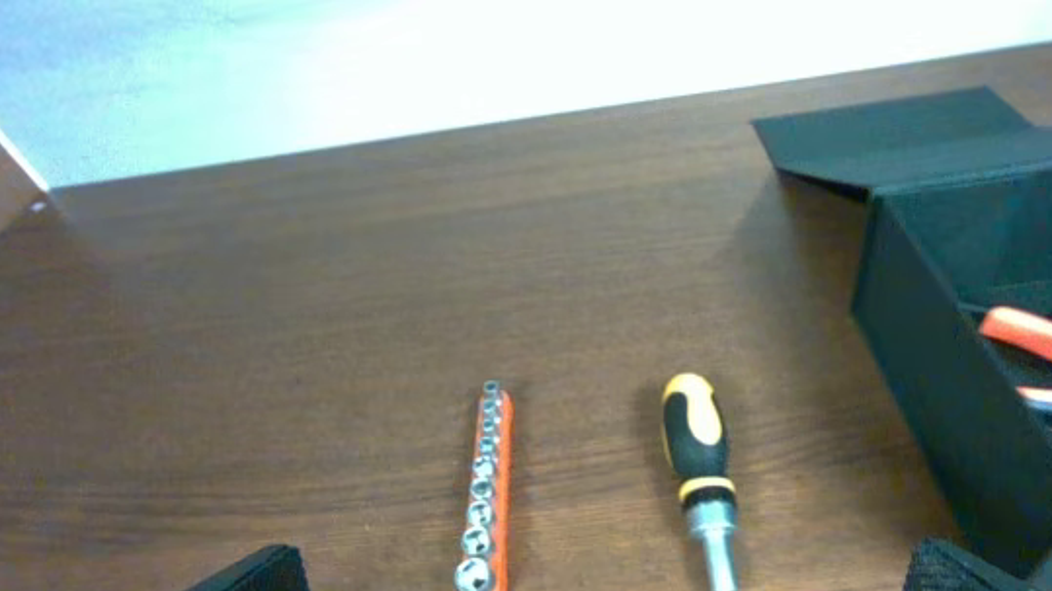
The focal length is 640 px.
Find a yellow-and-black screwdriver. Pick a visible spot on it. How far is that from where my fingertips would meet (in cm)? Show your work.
Where the fingertips would meet: at (603, 576), depth ≈ 9.5 cm
Yellow-and-black screwdriver: at (693, 428), depth ≈ 29.6 cm
Forward = object depth - fingertip depth = 29.6 - 9.5 = 20.1 cm
Right of the fingertips ≈ 4.0 cm
Down from the fingertips ≈ 0.2 cm
Distance = sqrt(forward^2 + right^2 + down^2) = sqrt(20.1^2 + 4.0^2 + 0.2^2) = 20.5 cm
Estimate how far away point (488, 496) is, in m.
0.296
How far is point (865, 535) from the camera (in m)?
0.281
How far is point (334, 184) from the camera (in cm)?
55.9
